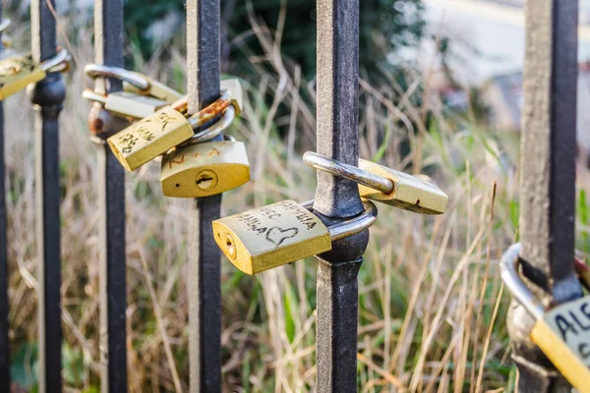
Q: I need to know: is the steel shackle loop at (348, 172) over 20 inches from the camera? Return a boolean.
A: false
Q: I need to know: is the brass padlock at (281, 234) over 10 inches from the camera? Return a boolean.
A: true
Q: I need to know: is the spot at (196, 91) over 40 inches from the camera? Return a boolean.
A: false
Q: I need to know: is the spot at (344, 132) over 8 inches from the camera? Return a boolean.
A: true
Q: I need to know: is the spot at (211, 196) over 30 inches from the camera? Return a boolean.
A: false
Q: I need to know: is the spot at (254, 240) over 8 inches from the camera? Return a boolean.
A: true
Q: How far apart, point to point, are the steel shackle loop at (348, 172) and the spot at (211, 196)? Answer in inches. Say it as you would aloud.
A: four inches
